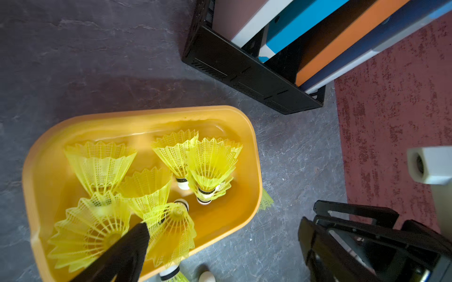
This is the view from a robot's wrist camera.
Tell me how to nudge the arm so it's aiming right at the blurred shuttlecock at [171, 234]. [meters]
0.068 m to the left, 0.107 m down
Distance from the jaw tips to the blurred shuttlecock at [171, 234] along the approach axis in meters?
approximately 0.070 m
